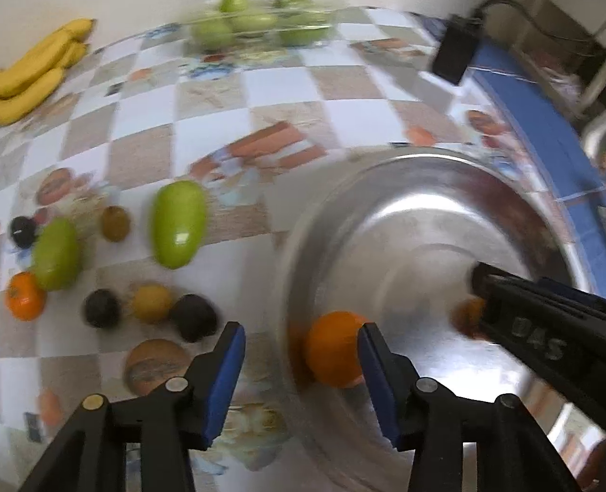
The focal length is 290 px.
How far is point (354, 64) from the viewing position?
0.269m

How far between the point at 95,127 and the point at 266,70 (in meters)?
0.182

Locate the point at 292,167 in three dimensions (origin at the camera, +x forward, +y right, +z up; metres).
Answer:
(0.208, -0.007, 0.057)

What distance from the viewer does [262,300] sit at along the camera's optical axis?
0.171 metres

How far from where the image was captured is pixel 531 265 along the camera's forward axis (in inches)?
7.16

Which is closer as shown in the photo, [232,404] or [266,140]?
[232,404]

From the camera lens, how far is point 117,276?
0.169m

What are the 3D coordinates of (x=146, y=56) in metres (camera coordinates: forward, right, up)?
(0.271, -0.194, 0.239)

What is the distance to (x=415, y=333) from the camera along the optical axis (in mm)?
166

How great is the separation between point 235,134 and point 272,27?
0.143 metres

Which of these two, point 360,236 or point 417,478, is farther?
point 360,236

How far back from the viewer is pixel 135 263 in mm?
174

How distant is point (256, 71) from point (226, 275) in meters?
0.208

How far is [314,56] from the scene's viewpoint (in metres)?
0.270

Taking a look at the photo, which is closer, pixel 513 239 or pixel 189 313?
pixel 189 313

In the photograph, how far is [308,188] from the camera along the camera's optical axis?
7.95 inches

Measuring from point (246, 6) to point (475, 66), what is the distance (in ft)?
1.060

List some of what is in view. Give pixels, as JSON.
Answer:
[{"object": "small orange", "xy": [25, 296]}]
